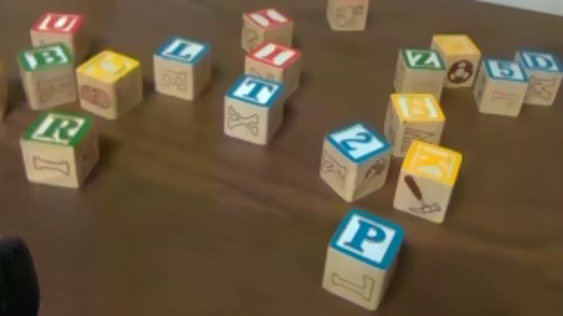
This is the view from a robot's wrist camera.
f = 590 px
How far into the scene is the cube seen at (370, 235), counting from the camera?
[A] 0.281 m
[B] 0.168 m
A
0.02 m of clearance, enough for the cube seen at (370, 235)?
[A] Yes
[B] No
B
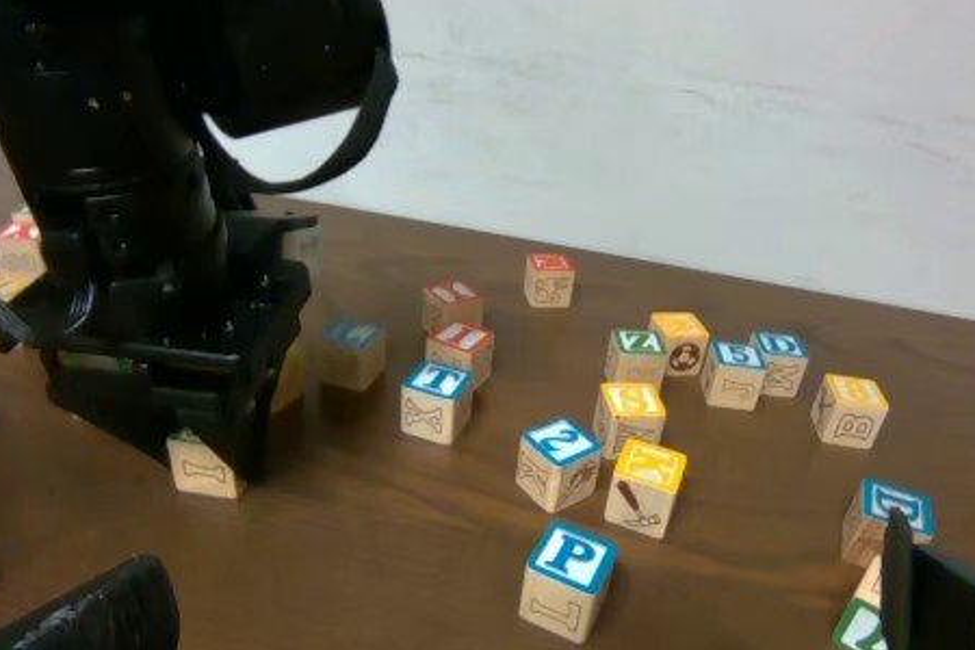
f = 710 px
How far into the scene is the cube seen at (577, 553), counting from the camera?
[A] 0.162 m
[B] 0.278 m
B
